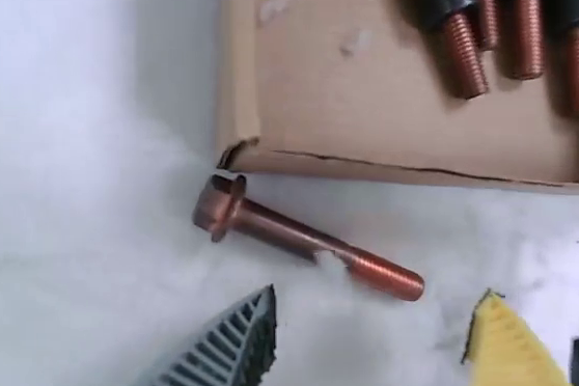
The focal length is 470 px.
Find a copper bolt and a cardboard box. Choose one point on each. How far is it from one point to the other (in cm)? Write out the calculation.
Copper bolt: at (458, 30), depth ≈ 15.8 cm
Cardboard box: at (307, 108), depth ≈ 15.3 cm
Gap across the image ≈ 5.7 cm
Depth gap = 15.8 − 15.3 = 0.5 cm
Distance = √(gap across the image² + depth gap²) = √(5.7² + 0.5²) = 5.7 cm
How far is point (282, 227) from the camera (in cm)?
14.2
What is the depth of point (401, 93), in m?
0.164
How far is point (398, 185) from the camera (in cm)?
16.7
